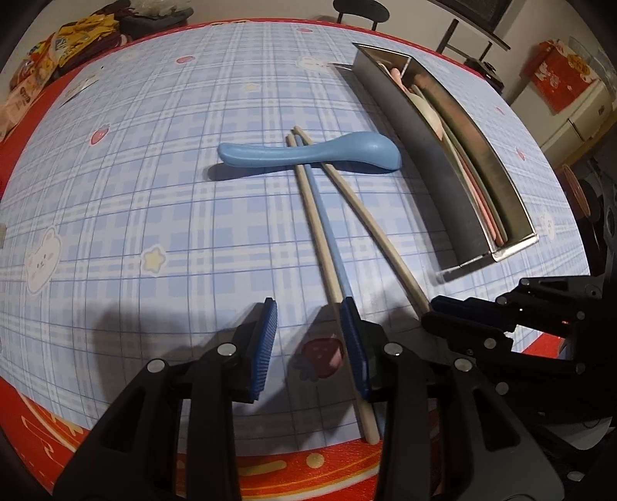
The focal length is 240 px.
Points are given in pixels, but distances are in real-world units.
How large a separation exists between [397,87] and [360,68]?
0.274ft

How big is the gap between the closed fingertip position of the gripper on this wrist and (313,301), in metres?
0.007

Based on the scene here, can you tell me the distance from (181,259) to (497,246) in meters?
0.264

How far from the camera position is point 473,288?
157mm

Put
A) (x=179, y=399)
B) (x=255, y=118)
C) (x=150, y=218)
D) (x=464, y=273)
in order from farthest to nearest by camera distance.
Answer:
(x=255, y=118) > (x=464, y=273) > (x=150, y=218) > (x=179, y=399)

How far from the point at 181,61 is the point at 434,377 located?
399 millimetres

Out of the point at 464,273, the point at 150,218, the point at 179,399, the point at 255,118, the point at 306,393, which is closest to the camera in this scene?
the point at 179,399

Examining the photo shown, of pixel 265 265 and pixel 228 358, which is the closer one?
pixel 228 358

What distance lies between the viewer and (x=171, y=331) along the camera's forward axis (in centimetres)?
11.5

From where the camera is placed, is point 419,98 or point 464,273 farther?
point 419,98

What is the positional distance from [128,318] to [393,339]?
0.167 metres

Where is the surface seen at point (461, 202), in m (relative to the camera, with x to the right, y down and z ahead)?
(0.111, -0.033, 0.145)

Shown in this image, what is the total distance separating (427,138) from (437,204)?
0.181ft

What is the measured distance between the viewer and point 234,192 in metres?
0.153

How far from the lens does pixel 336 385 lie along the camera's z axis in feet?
0.392

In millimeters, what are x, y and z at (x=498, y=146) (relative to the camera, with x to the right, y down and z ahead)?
(296, -158, 256)

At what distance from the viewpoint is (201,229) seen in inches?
5.51

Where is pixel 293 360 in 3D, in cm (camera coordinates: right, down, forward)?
(-0.9, 6.3, 12.2)

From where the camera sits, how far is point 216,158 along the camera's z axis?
0.529 ft

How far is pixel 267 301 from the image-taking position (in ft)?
0.397

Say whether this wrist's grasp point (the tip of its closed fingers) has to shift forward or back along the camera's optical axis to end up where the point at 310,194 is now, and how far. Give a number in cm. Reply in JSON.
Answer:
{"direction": "forward", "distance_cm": 2.7}

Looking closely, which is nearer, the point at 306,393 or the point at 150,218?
the point at 306,393

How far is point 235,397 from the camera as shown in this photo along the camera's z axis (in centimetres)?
6.4

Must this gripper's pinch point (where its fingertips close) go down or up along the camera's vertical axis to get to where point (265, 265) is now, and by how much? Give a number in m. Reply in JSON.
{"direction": "up", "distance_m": 0.024}

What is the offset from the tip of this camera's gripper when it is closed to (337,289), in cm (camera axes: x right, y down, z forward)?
(1.7, -1.0, 0.7)

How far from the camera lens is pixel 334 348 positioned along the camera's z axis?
127 mm

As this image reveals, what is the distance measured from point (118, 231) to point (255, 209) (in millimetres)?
103
